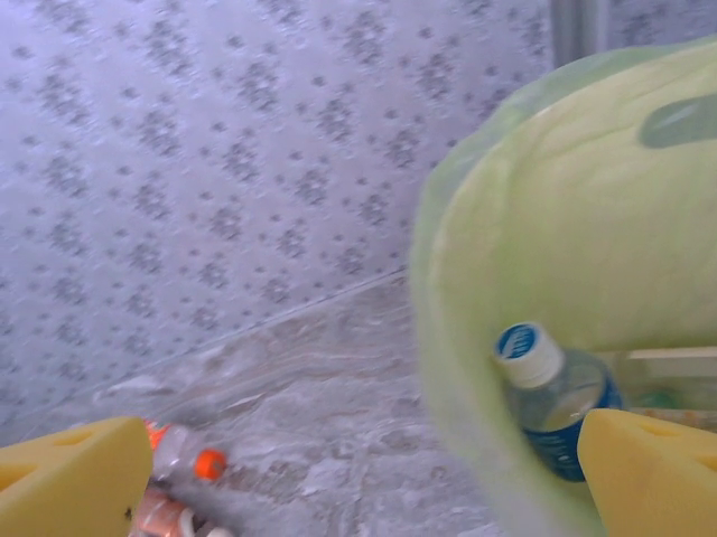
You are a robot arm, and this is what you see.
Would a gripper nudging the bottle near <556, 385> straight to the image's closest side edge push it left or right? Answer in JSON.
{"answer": "right"}
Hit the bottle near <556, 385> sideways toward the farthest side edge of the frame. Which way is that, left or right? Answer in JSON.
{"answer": "left"}
